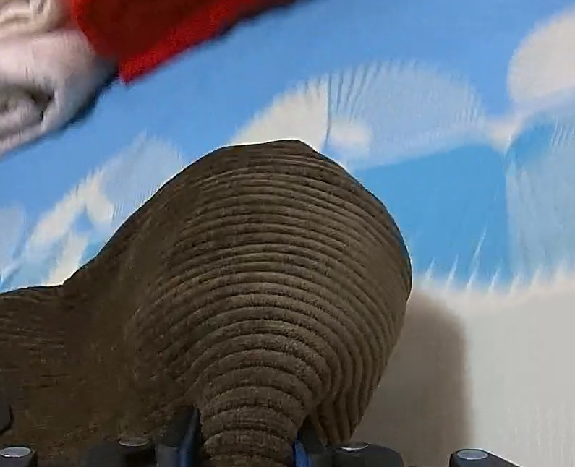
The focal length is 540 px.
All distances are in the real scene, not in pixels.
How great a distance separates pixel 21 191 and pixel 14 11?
0.360 metres

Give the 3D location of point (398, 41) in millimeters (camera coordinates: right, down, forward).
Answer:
(129, -222, 585)

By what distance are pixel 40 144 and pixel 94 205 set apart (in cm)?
40.4

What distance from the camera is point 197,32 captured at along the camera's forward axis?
843mm

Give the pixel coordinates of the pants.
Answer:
[250, 298]

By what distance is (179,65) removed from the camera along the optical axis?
33.14 inches

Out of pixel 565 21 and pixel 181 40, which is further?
pixel 181 40

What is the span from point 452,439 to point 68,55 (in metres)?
0.879

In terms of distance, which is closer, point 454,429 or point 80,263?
point 454,429

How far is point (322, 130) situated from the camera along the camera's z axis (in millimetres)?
524

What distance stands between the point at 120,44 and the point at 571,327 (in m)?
0.832

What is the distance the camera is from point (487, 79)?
465 millimetres

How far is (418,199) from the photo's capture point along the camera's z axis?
1.330ft

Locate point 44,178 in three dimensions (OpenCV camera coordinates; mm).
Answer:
(-392, -96, 811)

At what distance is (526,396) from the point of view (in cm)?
26.5

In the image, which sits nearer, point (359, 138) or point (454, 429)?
point (454, 429)

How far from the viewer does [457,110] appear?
1.490ft

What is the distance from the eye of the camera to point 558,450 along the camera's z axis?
0.236 meters
